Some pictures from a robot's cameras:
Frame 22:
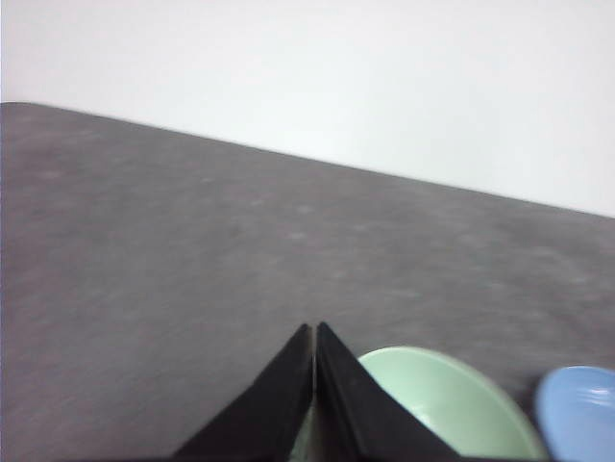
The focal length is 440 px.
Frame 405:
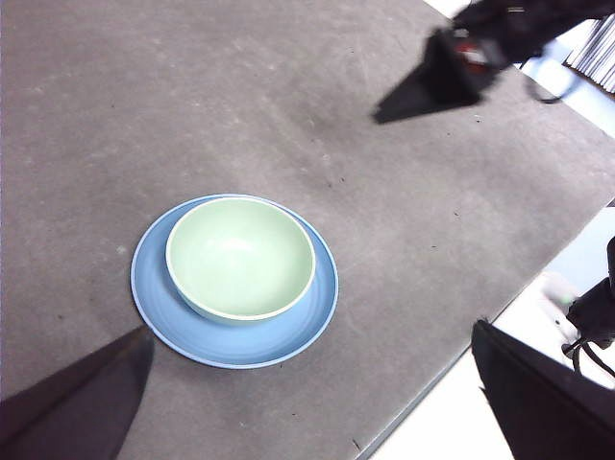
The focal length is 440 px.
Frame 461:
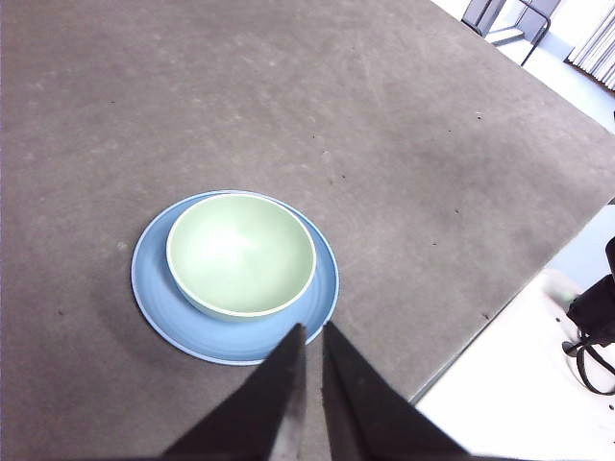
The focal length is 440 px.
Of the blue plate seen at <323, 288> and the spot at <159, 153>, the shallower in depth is the blue plate seen at <323, 288>.
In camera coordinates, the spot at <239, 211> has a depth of 45 cm.
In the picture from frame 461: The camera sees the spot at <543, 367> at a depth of 48 cm.
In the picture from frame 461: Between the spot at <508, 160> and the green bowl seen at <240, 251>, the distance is 49 cm.
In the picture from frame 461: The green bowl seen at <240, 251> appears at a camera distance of 45 cm.
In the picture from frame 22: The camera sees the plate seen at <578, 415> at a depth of 38 cm.
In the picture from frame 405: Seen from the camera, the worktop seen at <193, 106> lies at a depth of 59 cm.
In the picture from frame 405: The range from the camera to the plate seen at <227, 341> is 40 cm.
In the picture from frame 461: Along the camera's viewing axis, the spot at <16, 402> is 33 cm out.
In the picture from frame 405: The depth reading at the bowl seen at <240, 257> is 45 cm.
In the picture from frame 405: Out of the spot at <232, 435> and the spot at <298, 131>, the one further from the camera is the spot at <298, 131>.
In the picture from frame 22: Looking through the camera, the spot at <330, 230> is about 56 cm away.
